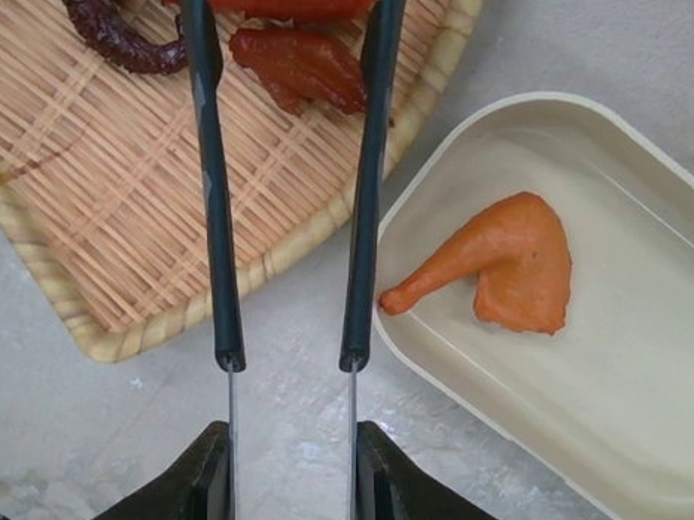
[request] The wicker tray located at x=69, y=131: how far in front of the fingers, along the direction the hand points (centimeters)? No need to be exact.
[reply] 14 cm.
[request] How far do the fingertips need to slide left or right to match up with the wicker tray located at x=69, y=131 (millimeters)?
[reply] Left 87 mm.
